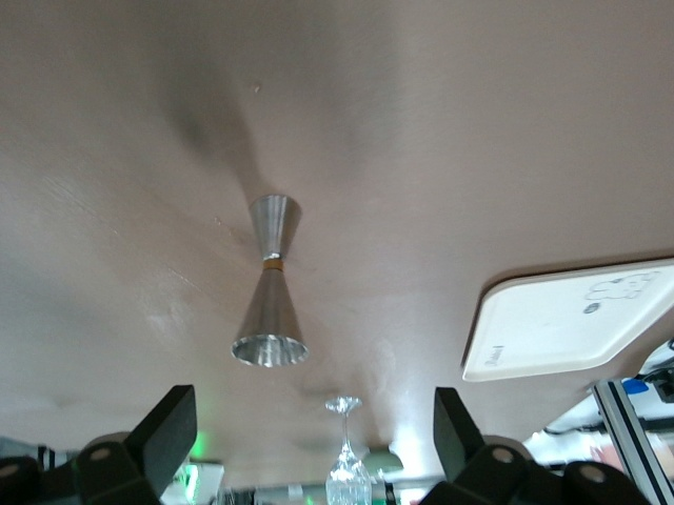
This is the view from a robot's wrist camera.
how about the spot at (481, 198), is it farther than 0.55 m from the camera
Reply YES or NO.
NO
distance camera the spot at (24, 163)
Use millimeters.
That's 265 mm.
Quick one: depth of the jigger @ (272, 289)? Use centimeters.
27.0 cm.
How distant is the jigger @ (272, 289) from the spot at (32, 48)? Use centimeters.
Close to 18.1 cm.
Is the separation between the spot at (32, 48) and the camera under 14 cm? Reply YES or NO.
NO
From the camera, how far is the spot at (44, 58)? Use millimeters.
Estimated at 210 mm.
